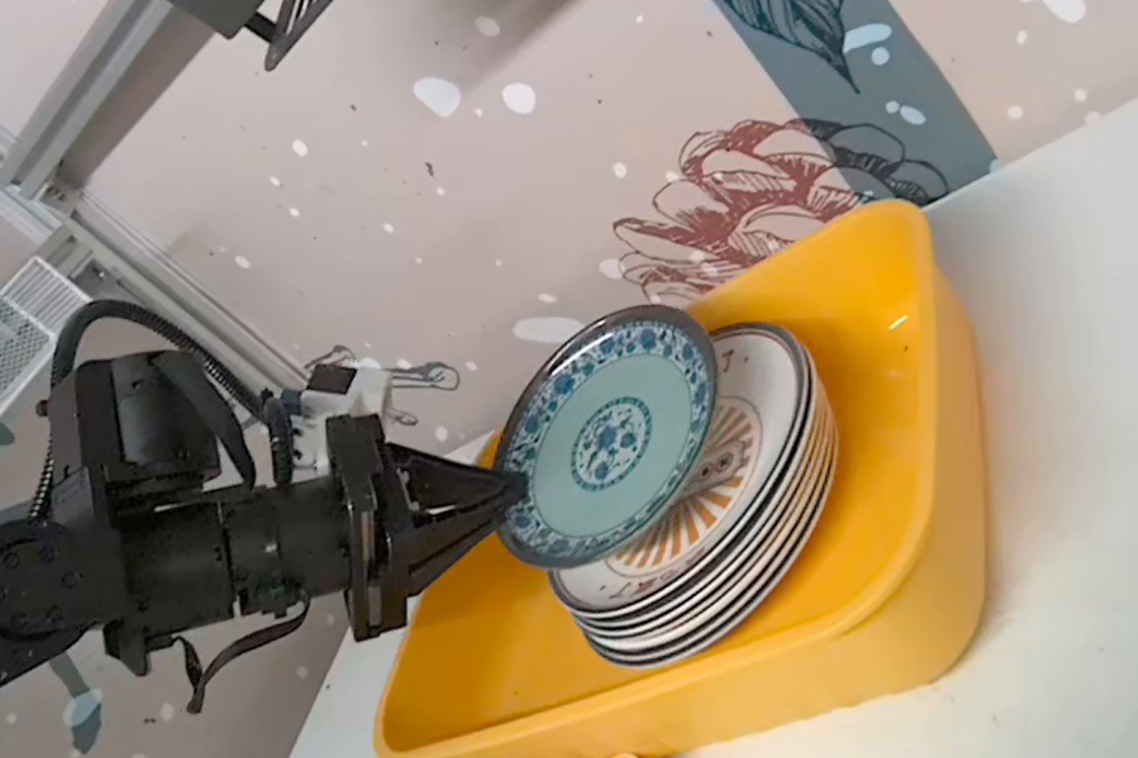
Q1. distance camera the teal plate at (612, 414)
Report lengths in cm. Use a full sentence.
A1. The teal plate at (612, 414) lies at roughly 56.4 cm from the camera.

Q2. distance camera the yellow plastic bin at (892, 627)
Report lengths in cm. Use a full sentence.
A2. The yellow plastic bin at (892, 627) lies at roughly 36.8 cm from the camera.

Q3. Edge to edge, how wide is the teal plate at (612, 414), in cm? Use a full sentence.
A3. The real-world width of the teal plate at (612, 414) is close to 15.0 cm.

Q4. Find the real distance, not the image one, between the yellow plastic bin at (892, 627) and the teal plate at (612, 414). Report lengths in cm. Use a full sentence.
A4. The direct distance between the yellow plastic bin at (892, 627) and the teal plate at (612, 414) works out to 22.9 cm.

